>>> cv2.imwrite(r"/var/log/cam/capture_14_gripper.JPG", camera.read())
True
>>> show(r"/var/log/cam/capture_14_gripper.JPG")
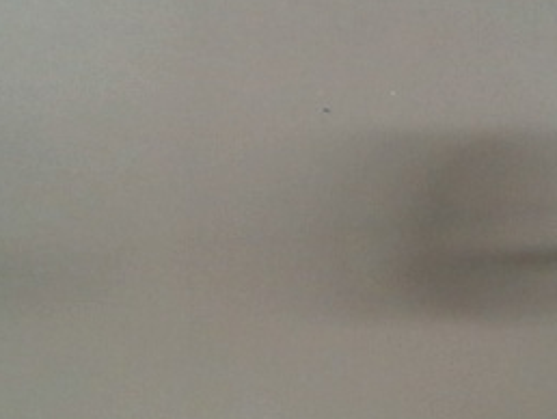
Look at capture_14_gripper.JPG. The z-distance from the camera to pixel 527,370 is 54.7 centimeters.
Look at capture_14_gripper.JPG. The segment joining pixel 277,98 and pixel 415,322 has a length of 17.1 centimeters.
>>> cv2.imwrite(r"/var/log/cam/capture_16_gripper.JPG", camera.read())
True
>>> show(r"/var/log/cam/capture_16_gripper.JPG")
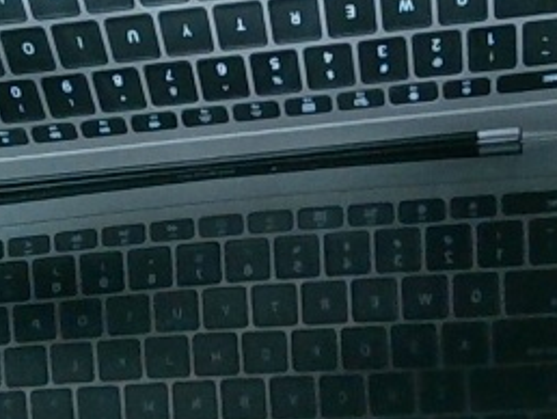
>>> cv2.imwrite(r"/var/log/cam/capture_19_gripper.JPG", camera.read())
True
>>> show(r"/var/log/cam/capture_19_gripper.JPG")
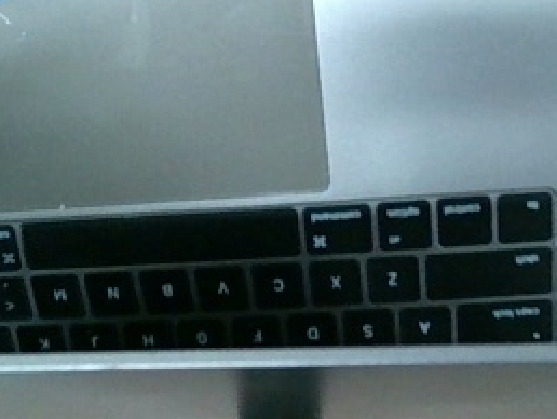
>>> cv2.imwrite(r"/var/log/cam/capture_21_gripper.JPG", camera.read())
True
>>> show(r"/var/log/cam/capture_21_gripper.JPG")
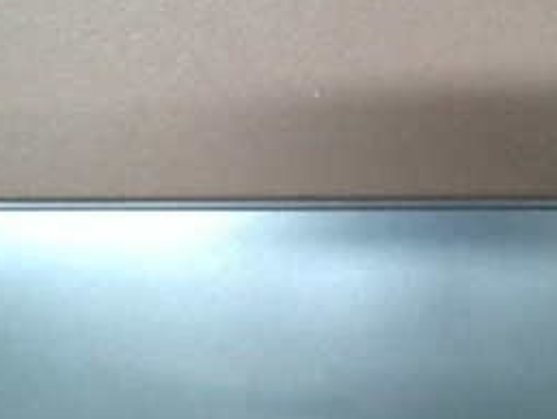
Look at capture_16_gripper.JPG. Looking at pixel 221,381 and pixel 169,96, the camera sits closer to pixel 221,381.
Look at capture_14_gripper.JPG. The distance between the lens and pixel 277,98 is 51.3 centimeters.
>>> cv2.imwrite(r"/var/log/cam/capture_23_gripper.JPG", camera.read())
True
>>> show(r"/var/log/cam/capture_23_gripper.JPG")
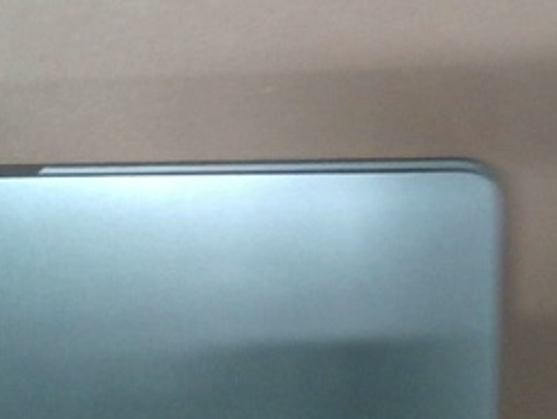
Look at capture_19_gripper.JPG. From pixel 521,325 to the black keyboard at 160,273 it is 12.0 centimeters.
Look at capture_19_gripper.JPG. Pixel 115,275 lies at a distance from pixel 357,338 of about 8.3 centimeters.
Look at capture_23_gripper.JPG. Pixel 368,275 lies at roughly 23.7 centimeters from the camera.
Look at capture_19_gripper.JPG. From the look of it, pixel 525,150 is 25.2 centimeters from the camera.
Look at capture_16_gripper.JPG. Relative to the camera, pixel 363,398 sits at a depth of 14.7 centimeters.
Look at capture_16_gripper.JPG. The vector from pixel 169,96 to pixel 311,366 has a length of 16.2 centimeters.
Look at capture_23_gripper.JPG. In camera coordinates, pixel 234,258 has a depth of 24.0 centimeters.
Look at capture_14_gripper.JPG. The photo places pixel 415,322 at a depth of 54.3 centimeters.
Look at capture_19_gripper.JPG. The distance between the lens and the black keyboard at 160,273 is 28.2 centimeters.
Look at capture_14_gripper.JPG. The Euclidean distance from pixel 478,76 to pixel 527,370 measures 19.8 centimeters.
